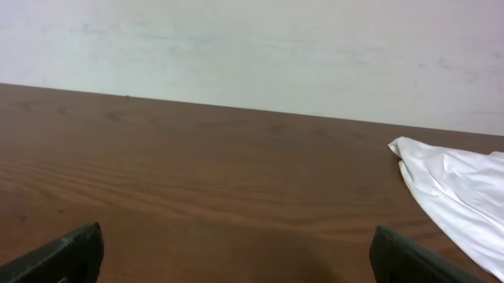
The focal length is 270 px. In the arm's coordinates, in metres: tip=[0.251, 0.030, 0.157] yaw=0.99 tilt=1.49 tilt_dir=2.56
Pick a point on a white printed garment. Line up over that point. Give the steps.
White printed garment: at (458, 189)
Where the gripper would land: below the picture
Gap right in the picture ≈ 0.317 m
Gap up in the picture ≈ 0.242 m
Picture right, in the arm's axes = (cos(yaw), sin(yaw)) = (cos(0.99), sin(0.99)) = (0.549, 0.836)
Picture up, in the arm's axes = (-sin(yaw), cos(yaw)) = (-0.836, 0.549)
Move = gap right × picture right + gap up × picture up = 0.317 × (0.549, 0.836) + 0.242 × (-0.836, 0.549) = (-0.028, 0.398) m
New position = tip + move = (0.251, 0.030) + (-0.028, 0.398) = (0.223, 0.428) m
Distance to move = √((-0.028)² + 0.398²) = 0.399 m
Already lined up (within 0.02 m)? 0.399 ≥ 0.02, so no
